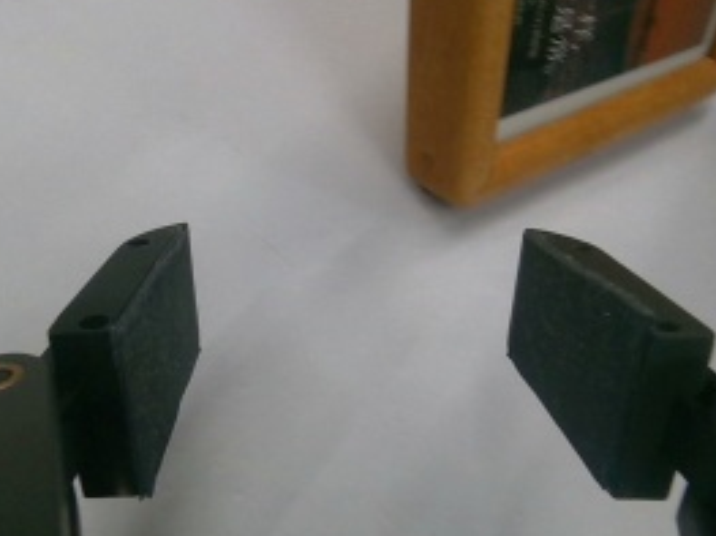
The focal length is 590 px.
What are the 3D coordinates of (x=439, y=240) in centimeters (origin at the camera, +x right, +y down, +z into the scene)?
(2.1, -0.7, 15.6)

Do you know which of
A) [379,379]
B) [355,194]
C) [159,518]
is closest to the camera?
[159,518]

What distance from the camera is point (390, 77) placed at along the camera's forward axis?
0.18 m

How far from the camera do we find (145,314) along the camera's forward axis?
78 millimetres

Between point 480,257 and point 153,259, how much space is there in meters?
0.09

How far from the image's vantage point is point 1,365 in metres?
0.07

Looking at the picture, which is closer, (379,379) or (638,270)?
(379,379)

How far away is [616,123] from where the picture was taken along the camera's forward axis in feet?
0.56

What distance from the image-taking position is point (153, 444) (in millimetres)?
79

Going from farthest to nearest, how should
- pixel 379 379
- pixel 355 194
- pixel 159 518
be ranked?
pixel 355 194 → pixel 379 379 → pixel 159 518

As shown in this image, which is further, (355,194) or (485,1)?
(355,194)

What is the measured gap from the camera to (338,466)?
0.12 m

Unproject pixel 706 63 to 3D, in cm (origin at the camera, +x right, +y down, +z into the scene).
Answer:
(10.6, -6.2, 19.0)

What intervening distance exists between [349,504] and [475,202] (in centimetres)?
8.0

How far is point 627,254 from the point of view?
16.8 cm

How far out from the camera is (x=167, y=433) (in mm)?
86

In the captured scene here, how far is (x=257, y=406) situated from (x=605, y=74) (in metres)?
0.12

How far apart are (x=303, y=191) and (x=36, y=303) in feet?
0.23

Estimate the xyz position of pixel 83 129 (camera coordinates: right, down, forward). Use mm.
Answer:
(-70, -36, 147)

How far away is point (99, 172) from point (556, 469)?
127 mm

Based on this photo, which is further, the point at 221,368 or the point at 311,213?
the point at 311,213

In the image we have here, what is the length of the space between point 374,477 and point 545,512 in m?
0.04

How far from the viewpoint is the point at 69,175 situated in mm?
139
